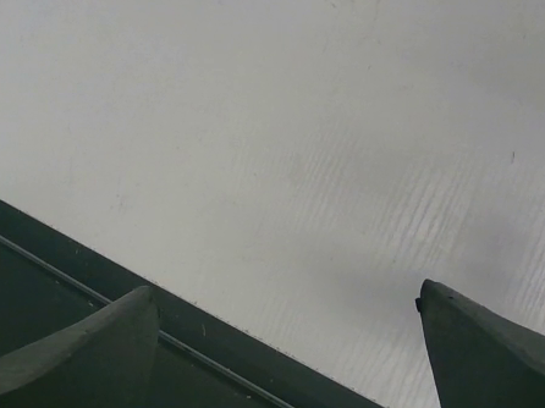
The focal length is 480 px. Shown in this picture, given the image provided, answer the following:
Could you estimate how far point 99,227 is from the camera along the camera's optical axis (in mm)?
378

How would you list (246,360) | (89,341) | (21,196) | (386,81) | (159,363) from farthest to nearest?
(21,196), (159,363), (246,360), (386,81), (89,341)

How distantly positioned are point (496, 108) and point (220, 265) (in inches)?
7.87

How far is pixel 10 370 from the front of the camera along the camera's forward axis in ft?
0.27

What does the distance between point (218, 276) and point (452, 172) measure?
0.552 feet

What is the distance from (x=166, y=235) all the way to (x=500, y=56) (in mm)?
246

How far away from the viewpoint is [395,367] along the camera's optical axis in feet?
0.91

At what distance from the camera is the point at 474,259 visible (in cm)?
26.4

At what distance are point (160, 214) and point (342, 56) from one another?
169 millimetres

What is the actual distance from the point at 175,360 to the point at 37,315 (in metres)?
0.14

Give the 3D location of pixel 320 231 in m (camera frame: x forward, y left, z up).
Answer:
(0.303, -0.031, -0.018)

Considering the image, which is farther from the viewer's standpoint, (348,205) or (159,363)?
(159,363)

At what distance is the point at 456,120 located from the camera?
275 mm

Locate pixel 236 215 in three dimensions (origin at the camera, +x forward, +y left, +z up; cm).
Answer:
(32.9, 2.4, -0.8)

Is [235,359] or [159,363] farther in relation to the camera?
[159,363]

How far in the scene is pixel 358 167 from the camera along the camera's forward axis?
0.972ft

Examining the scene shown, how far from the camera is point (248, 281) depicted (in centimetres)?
32.1

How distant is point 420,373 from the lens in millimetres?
271

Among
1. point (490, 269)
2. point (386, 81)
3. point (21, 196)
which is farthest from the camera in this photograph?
point (21, 196)

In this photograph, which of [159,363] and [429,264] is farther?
[159,363]

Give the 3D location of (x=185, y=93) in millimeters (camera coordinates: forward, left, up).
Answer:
(354, 63, 79)

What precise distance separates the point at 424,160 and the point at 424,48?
0.221 feet

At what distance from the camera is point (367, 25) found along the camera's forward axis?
11.88 inches
